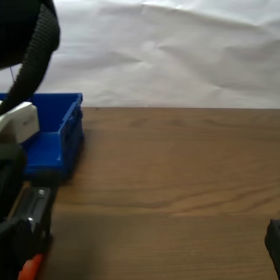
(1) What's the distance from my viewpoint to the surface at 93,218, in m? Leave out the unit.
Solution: 0.316
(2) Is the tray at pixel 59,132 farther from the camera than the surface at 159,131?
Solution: no
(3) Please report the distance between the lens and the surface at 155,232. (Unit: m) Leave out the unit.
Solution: 0.296
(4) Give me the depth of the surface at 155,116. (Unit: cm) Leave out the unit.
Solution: 57.3
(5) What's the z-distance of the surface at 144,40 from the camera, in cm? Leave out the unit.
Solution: 52.7
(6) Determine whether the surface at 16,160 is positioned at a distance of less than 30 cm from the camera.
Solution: yes
